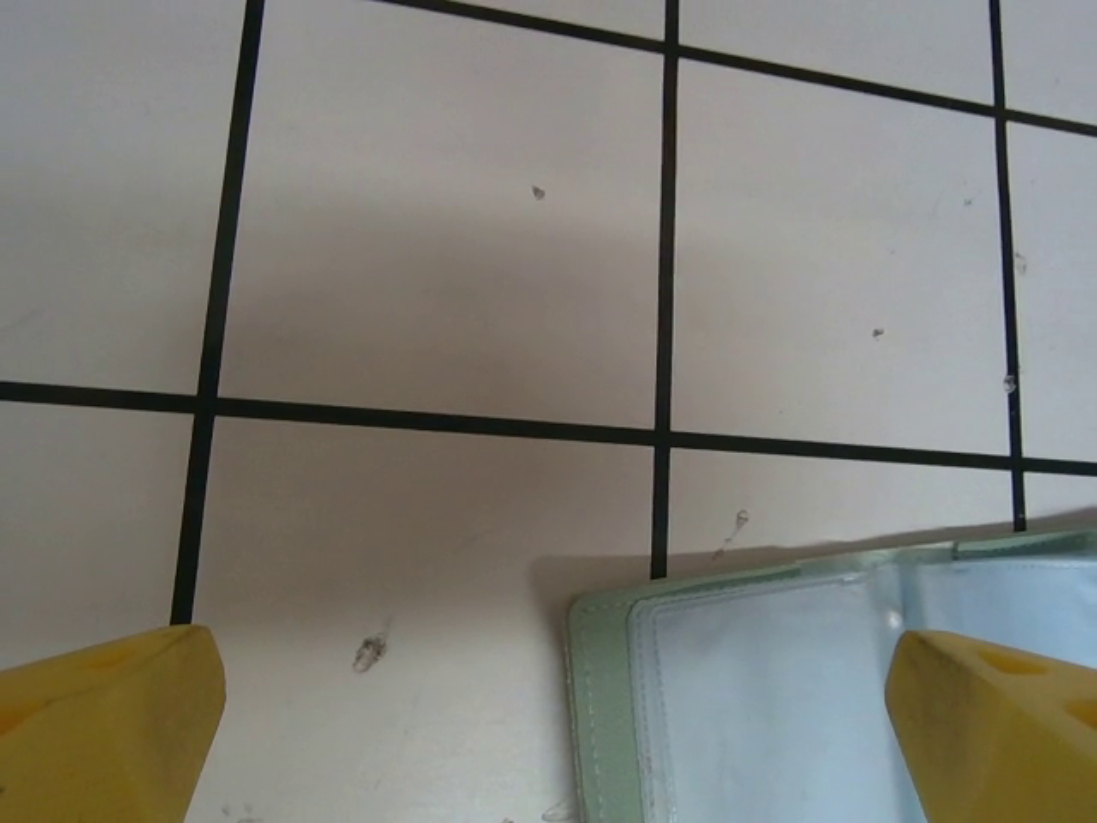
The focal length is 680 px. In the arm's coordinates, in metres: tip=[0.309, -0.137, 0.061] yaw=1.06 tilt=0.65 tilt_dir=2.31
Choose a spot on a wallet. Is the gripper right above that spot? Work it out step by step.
Wallet: pixel (725, 690)
Where the gripper would land: (495, 612)
Gap right in the picture ≈ 0.053 m
Gap up in the picture ≈ -0.019 m
Picture right, in the arm's axes = (cos(yaw), sin(yaw)) = (cos(1.06), sin(1.06)) = (0.489, 0.872)
Picture up, in the arm's axes = (-sin(yaw), cos(yaw)) = (-0.872, 0.489)
Move = gap right × picture right + gap up × picture up = 0.053 × (0.489, 0.872) + (-0.019) × (-0.872, 0.489) = (0.042, 0.037) m
Goal = tip + move = (0.309, -0.137) + (0.042, 0.037) = (0.351, -0.100) m
Distance to move = √(0.042² + 0.037²) = 0.056 m
Lined up (within 0.02 m)? 0.056 ≥ 0.02, so no
